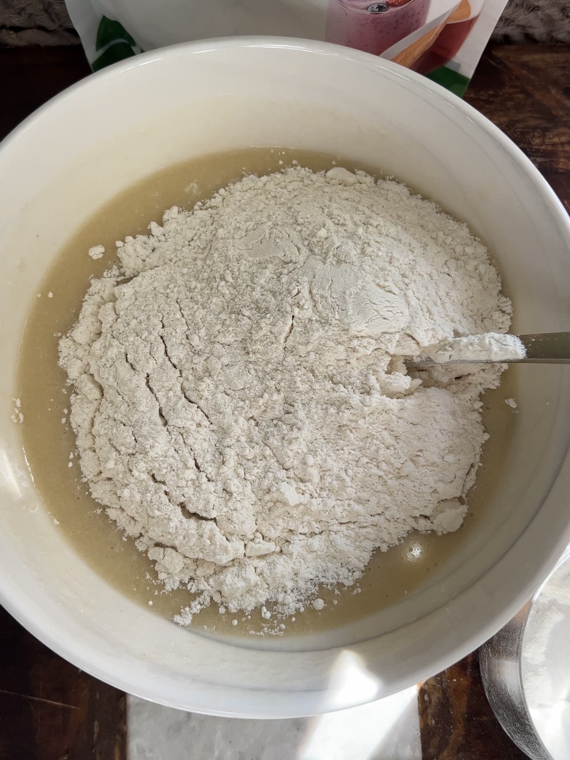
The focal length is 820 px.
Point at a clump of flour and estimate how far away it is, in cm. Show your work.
Position in the image: (282, 383)
Edge pixels: (142, 550), (434, 207)
Size in pixels = sqrt((434 - 142)**2 + (550 - 207)**2) = 450 px
Real size ~ 17.5 cm
Depth = focal length * real size / size in pixels = 820 * 17.5 / 450 = 31.9 cm
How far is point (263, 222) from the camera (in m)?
0.332
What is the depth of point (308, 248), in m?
0.323
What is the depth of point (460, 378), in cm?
33.0
